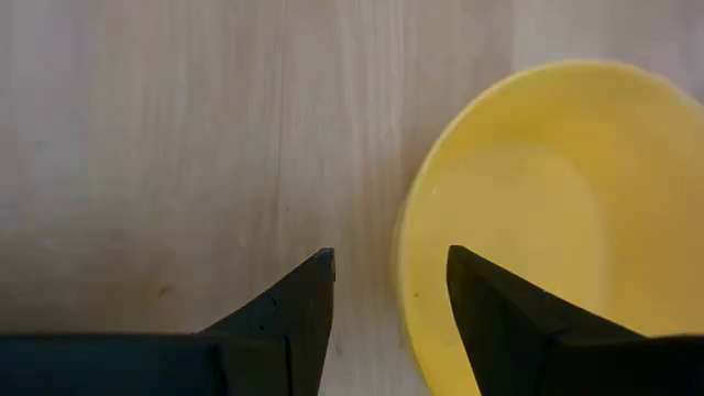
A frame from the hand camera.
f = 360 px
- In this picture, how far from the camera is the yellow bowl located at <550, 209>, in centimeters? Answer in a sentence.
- The distance from the camera to the yellow bowl located at <550, 209> is 14.6 centimeters.
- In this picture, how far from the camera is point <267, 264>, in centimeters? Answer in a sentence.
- The distance from the camera to point <267, 264> is 12.7 centimeters.
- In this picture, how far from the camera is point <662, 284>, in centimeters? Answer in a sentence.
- The distance from the camera to point <662, 284> is 13.2 centimeters.
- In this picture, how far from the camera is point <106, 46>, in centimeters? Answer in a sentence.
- The distance from the camera to point <106, 46> is 12.1 centimeters.
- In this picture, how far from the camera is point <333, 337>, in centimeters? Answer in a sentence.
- The distance from the camera to point <333, 337> is 13.0 centimeters.
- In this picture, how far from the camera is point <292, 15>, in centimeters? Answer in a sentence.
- The distance from the camera to point <292, 15> is 13.3 centimeters.
